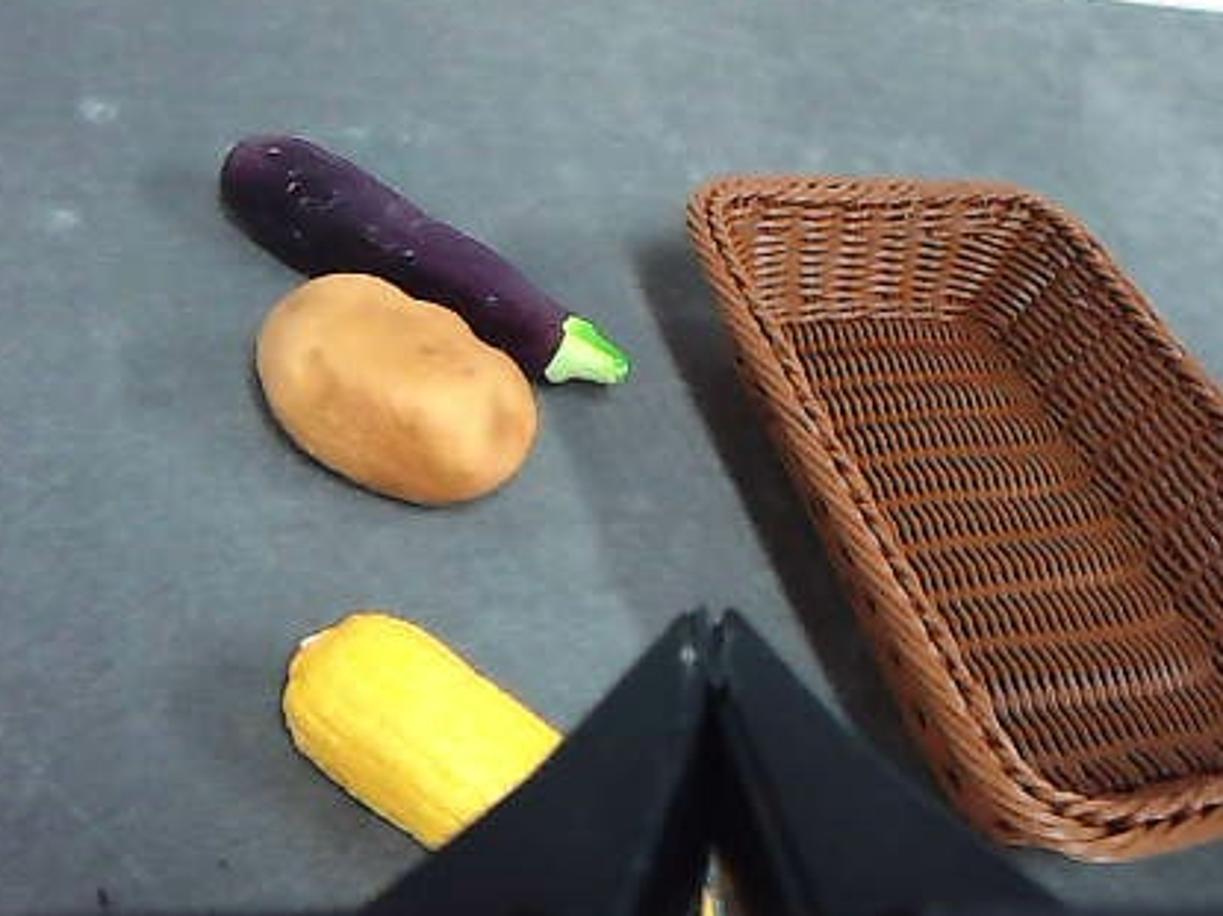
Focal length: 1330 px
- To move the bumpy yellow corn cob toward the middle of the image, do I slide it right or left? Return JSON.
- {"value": "right"}
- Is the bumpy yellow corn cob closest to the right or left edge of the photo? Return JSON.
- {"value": "left"}
